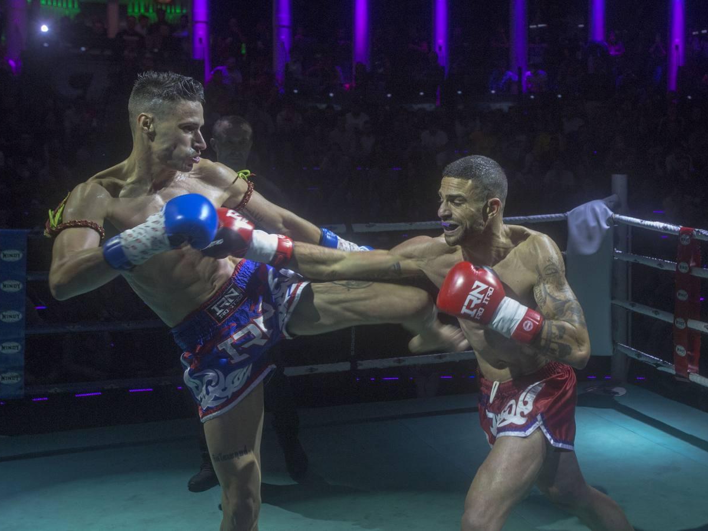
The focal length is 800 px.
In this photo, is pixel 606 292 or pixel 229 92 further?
pixel 229 92

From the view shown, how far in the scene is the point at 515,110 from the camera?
32.3 ft

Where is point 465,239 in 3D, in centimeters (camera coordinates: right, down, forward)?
(35, -8, 253)

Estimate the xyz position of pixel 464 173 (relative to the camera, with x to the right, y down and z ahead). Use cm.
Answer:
(34, -29, 249)

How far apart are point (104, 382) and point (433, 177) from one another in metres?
4.54

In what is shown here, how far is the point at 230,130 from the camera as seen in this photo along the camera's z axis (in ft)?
12.6

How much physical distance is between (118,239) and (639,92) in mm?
10354

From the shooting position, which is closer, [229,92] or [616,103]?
[229,92]

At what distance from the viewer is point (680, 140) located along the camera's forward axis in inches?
391

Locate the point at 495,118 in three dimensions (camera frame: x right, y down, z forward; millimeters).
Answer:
(1699, -1762, 9600)

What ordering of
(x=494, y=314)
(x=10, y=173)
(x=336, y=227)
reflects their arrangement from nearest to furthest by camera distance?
(x=494, y=314) < (x=336, y=227) < (x=10, y=173)

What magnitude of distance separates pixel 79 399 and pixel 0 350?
765 mm

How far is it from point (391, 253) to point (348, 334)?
280 cm

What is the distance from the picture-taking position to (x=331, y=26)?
20.0 metres

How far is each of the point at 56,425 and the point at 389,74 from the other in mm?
7519

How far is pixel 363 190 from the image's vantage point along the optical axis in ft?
24.9

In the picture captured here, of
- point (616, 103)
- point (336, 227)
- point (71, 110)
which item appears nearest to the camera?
point (336, 227)

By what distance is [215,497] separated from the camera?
3.56 meters

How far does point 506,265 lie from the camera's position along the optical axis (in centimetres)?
259

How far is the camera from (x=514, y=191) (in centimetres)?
774

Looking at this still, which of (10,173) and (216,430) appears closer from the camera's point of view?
(216,430)

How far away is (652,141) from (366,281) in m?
8.32

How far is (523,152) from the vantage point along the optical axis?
8787 mm
